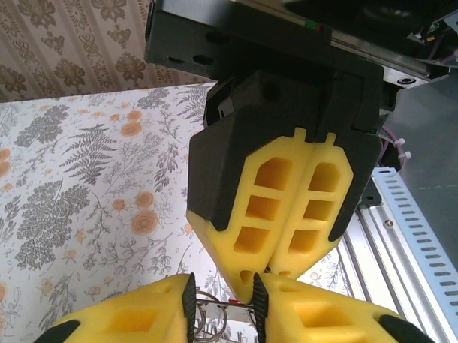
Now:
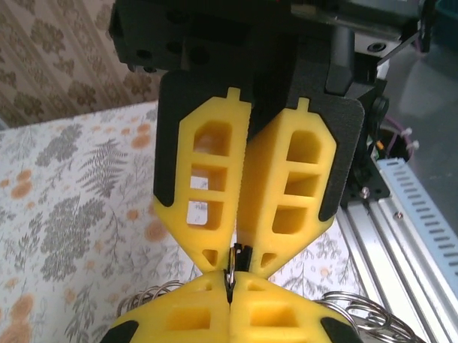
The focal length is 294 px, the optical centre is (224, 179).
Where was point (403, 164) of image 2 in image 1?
[395, 173]
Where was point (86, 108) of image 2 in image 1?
[73, 89]
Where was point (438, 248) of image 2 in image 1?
[424, 258]
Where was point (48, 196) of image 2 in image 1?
[27, 178]
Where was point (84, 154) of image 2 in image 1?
[69, 137]
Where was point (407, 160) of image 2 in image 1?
[399, 169]
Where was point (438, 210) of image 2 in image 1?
[426, 221]
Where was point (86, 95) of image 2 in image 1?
[74, 75]
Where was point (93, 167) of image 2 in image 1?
[78, 152]
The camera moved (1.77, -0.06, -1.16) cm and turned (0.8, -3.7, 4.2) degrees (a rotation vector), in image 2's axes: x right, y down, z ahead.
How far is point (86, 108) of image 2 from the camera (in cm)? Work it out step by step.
Same point in image 1: (73, 89)
Lens distortion: small
With the camera's turn undone = (73, 89) rotated by (-0.8, 3.7, -4.2) degrees = (91, 106)
Parallax in x = 91 - 86 = 5 px, too small to triangulate
Estimated depth ≈ 73.3 cm
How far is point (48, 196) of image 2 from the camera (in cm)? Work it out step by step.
Same point in image 1: (27, 178)
Lens distortion: small
With the camera's turn undone = (27, 178) rotated by (-0.8, 3.7, -4.2) degrees = (54, 195)
Parallax in x = 54 - 48 = 6 px, too small to triangulate
Estimated depth ≈ 52.2 cm
